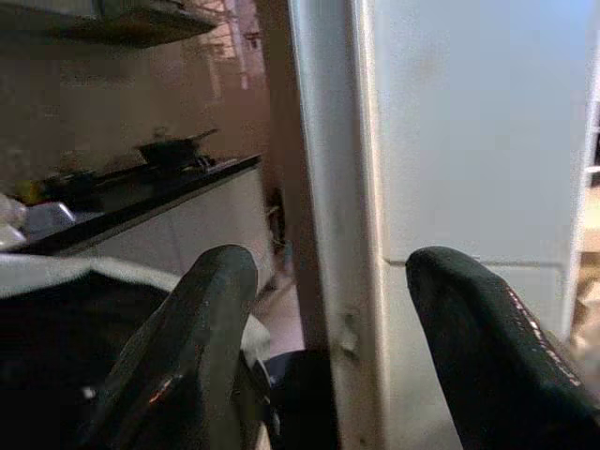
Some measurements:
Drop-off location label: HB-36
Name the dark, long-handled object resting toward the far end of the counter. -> It looks like a cooking pan.
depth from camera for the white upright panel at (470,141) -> 263 mm
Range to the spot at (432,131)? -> 267 mm
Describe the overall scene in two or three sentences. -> Two dark gripper fingers reach into view in front of a doorway and a large pale panel. Through the opening on the left is a dim kitchen with a dark-topped counter, some cookware and a cupboard above. The right edge shows a blurry, brighter area.
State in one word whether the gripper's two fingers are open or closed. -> Open
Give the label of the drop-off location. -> The drop-off location label is HB-36.
